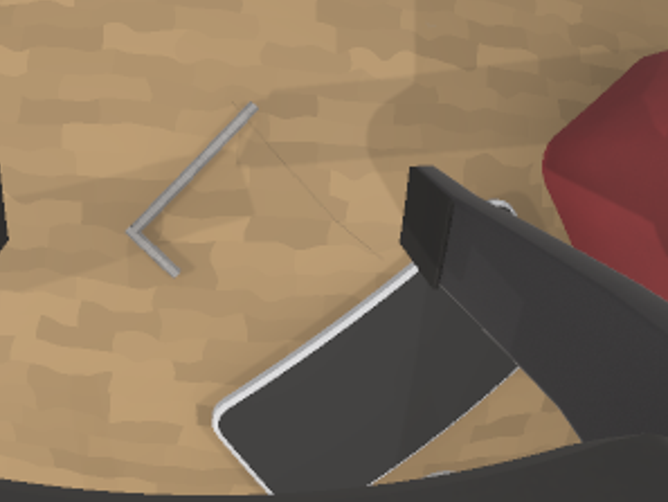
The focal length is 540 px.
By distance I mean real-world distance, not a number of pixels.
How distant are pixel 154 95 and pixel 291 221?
2.65 inches

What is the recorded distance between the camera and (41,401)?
0.181m

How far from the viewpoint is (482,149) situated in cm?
21.0

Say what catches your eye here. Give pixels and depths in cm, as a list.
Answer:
- hex key [181, 185]: 17.9 cm
- bin [666, 187]: 15.3 cm
- phone [363, 390]: 20.2 cm

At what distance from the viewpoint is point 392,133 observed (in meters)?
0.199

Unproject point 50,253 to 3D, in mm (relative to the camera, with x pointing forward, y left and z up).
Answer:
(174, 101, -4)

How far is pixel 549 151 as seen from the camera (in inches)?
8.40

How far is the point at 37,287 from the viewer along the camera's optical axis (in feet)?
0.573

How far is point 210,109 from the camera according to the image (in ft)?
0.595

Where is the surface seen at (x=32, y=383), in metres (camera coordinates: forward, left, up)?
(0.179, 0.111, -0.056)

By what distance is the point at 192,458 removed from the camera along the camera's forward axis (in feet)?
0.651

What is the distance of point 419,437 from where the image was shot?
0.211 metres
